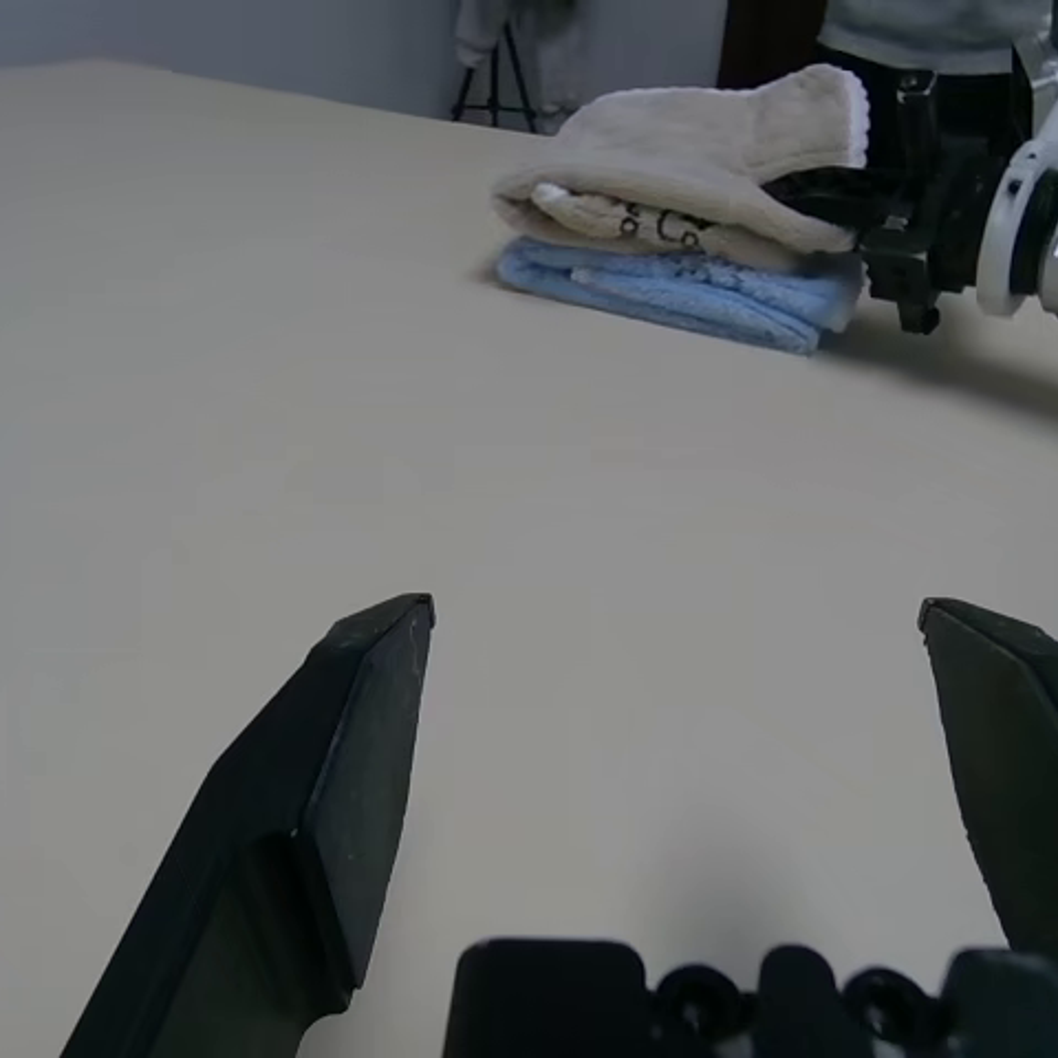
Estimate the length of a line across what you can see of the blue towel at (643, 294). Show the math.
True span ≈ 19.8 cm
Edges: (517, 288), (854, 306)
Apparent span = √((854 − 517)² + (306 − 288)²) = 337 px
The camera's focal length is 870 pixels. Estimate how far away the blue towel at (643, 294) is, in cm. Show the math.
Depth = focal length × true span ÷ apparent span = 870 × 19.8 ÷ 337 = 51.1 cm
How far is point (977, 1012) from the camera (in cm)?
5.9
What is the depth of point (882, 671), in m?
0.277
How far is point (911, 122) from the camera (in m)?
0.408
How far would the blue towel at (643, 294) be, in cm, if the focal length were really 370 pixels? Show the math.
Depth = focal length × true span ÷ apparent span = 370 × 19.8 ÷ 337 = 21.7 cm
